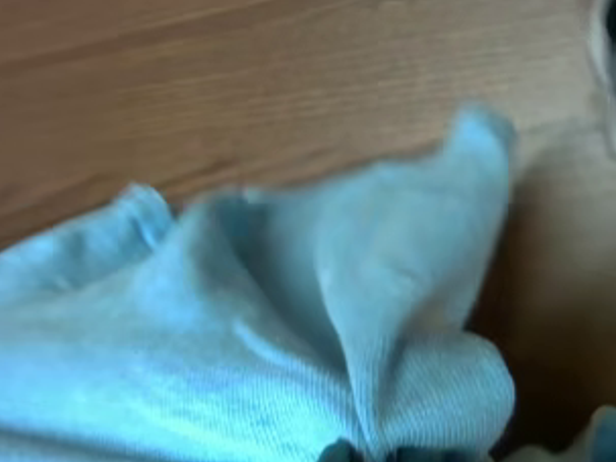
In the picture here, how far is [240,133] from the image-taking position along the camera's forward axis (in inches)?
16.83

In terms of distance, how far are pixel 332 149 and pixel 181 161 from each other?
107mm

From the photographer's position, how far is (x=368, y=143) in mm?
392

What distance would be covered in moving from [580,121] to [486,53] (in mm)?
64

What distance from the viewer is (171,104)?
44.9cm

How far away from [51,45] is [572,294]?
1.284ft

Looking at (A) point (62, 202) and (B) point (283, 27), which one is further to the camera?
(A) point (62, 202)

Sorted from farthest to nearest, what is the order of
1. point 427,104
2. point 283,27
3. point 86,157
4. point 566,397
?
point 86,157 > point 283,27 > point 427,104 > point 566,397

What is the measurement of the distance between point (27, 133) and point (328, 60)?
23.9cm

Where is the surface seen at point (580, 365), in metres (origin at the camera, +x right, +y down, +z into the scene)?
(0.148, 0.073, 0.344)

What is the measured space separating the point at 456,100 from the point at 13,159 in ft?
1.082

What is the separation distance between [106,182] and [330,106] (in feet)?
0.566

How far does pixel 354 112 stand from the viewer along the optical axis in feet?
1.298

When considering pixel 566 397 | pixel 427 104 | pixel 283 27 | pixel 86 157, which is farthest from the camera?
pixel 86 157

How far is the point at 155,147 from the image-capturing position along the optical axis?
0.455 m

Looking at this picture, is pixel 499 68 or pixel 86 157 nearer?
pixel 499 68

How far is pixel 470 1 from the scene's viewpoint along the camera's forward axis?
0.366 meters

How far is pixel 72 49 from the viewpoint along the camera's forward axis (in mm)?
482

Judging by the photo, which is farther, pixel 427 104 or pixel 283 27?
pixel 283 27

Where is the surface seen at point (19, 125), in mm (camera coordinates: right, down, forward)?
(-209, -77, 504)

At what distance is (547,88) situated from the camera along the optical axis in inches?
13.73

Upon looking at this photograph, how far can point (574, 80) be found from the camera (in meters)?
0.343

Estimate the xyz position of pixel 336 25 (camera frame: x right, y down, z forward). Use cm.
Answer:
(1.8, -12.4, 39.9)
